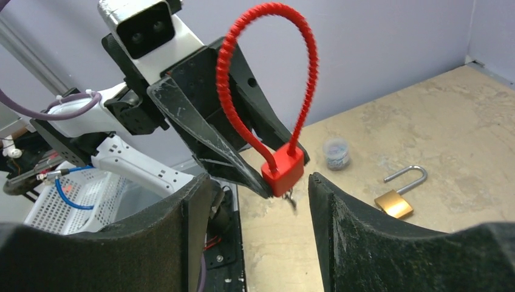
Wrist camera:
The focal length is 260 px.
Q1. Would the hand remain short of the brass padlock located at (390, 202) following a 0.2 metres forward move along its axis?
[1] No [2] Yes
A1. [1]

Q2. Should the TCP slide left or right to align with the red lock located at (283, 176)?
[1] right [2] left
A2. [1]

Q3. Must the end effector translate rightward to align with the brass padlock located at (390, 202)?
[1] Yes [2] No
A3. [1]

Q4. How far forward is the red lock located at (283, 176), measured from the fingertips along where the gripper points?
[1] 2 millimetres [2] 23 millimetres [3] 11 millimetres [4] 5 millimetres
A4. [2]

